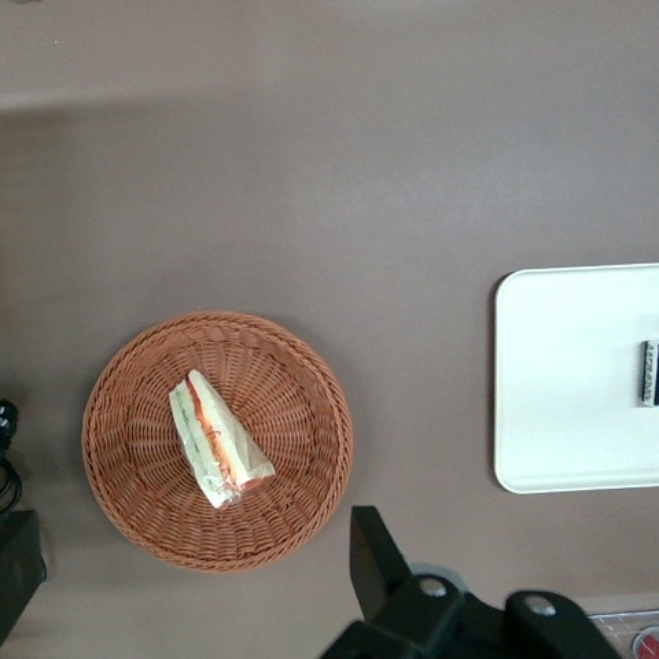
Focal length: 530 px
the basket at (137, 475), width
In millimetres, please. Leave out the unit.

291

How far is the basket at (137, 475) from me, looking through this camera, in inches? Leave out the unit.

24.5

